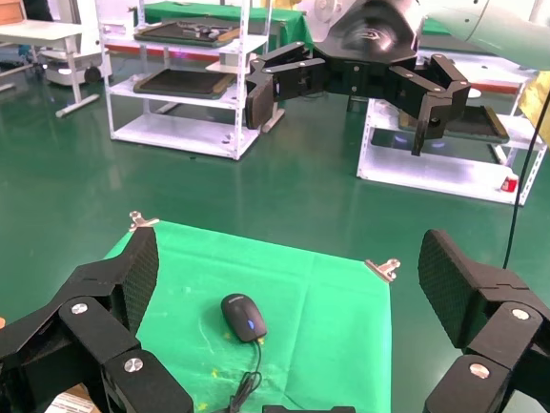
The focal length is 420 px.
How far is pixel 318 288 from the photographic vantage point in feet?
2.694

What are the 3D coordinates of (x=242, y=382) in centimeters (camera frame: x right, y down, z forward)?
(-4.9, 26.6, 61.6)

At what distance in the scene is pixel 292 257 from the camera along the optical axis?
0.898 m

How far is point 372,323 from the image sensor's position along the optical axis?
29.44 inches

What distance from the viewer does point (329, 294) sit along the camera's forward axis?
0.809 m

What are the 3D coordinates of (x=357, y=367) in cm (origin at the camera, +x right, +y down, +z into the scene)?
(13.3, 26.1, 66.6)

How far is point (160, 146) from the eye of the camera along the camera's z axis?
2927mm

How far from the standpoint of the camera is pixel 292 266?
87.3 centimetres

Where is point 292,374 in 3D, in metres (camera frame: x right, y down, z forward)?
(0.027, 0.264, 0.645)

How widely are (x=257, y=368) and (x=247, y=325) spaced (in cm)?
7.0

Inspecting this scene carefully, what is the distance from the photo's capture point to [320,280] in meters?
0.840

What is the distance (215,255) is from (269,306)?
0.186m

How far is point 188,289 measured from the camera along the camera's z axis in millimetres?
794

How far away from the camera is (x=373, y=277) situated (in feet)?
2.814
